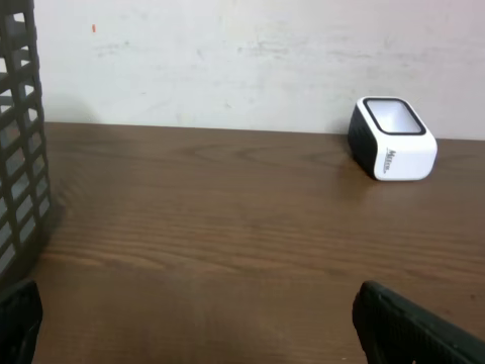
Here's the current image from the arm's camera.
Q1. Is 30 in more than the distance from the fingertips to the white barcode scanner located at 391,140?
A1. Yes

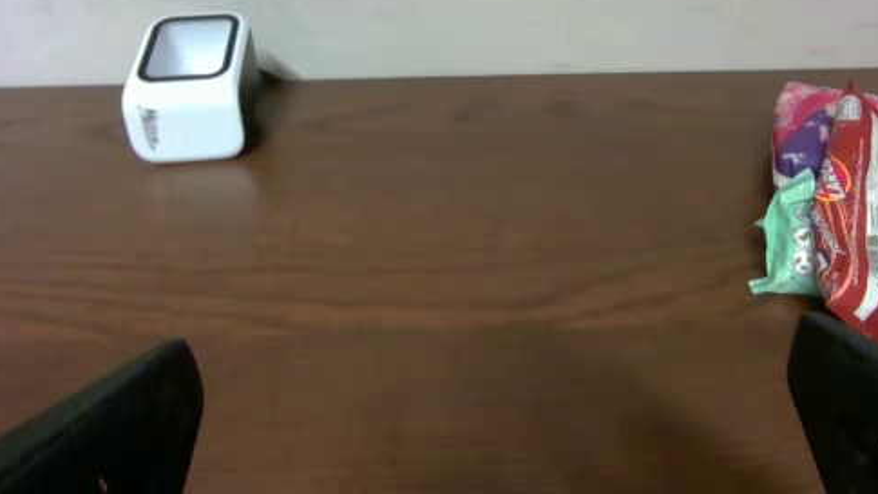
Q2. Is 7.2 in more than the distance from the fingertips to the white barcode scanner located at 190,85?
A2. No

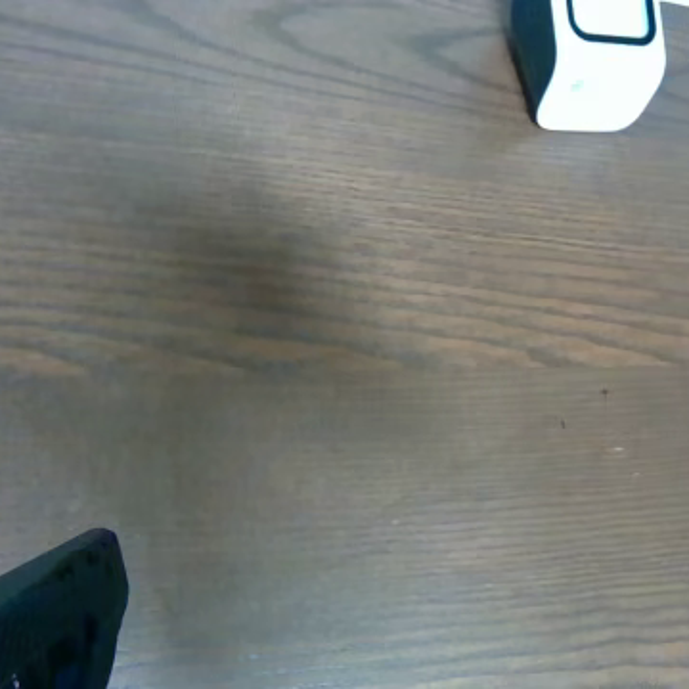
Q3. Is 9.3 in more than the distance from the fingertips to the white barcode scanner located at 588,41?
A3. No

